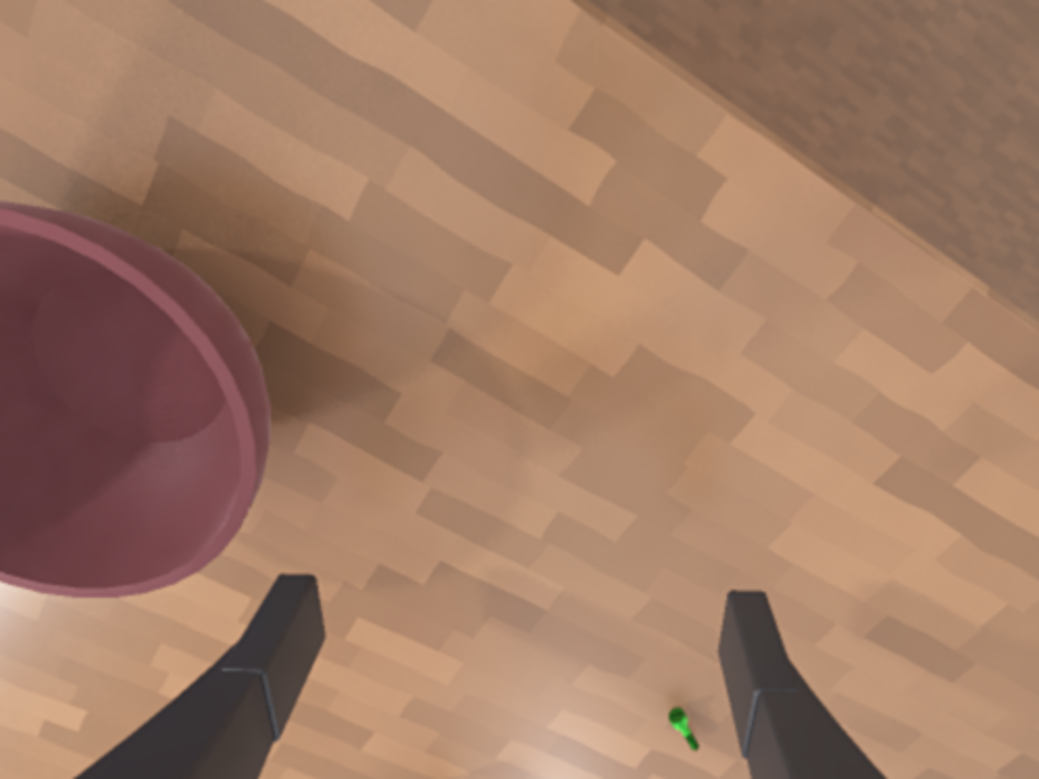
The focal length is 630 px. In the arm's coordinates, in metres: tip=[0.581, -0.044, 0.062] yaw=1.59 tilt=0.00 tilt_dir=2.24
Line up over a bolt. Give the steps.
Bolt: pixel (681, 723)
Going straight down, the gripper lands at: (531, 532)
Offset right in the picture ≈ 0.048 m
Offset up in the picture ≈ -0.068 m
Picture right, in the arm's axes = (cos(yaw), sin(yaw)) = (cos(1.59), sin(1.59)) = (-0.019, 1.000)
Picture up, in the arm's axes = (-sin(yaw), cos(yaw)) = (-1.000, -0.019)
Move = offset right * picture right + offset up * picture up = 0.048 * (-0.019, 1.000) + (-0.068) * (-1.000, -0.019) = (0.067, 0.049) m
Target = tip + move = (0.581, -0.044) + (0.067, 0.049) = (0.648, 0.005) m
Distance to move = sqrt(0.067^2 + 0.049^2) = 0.083 m
Lined up already (within 0.02 m)? 0.083 >= 0.02, so no
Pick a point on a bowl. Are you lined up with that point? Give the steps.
Bowl: pixel (73, 403)
Going straight down, the gripper lands at: (531, 532)
Offset right in the picture ≈ -0.114 m
Offset up in the picture ≈ 0.039 m
Picture right, in the arm's axes = (cos(yaw), sin(yaw)) = (cos(1.59), sin(1.59)) = (-0.019, 1.000)
Picture up, in the arm's axes = (-sin(yaw), cos(yaw)) = (-1.000, -0.019)
Move = offset right * picture right + offset up * picture up = -0.114 * (-0.019, 1.000) + 0.039 * (-1.000, -0.019) = (-0.037, -0.115) m
Target = tip + move = (0.581, -0.044) + (-0.037, -0.115) = (0.544, -0.159) m
Distance to move = sqrt((-0.037)^2 + (-0.115)^2) = 0.121 m
Lined up (within 0.02 m)? 0.121 >= 0.02, so no
